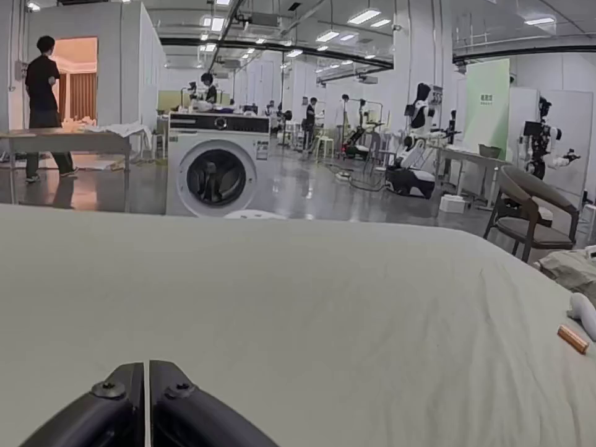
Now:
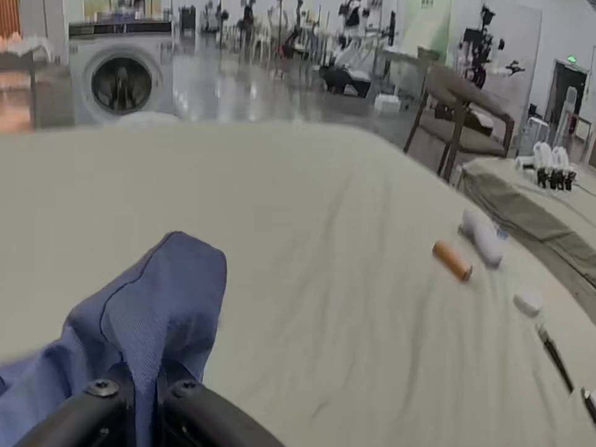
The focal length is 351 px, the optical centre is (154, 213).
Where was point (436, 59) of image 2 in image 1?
[497, 155]
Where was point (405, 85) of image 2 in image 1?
[467, 183]
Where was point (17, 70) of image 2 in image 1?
[115, 151]
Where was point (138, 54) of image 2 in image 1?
[235, 149]
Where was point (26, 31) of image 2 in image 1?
[100, 116]
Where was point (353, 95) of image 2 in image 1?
[418, 195]
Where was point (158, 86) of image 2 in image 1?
[252, 183]
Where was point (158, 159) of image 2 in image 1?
[317, 256]
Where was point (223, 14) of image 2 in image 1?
[285, 113]
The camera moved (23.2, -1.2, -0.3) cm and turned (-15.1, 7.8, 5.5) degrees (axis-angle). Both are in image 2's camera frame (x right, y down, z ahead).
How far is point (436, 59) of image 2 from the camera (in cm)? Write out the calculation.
Same point in image 1: (497, 155)
Lens distortion: too large to triangulate
Estimated depth ≈ 340.4 cm
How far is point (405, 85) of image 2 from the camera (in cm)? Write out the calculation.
Same point in image 1: (467, 183)
Lens distortion: too large to triangulate
Estimated depth ≈ 454.3 cm
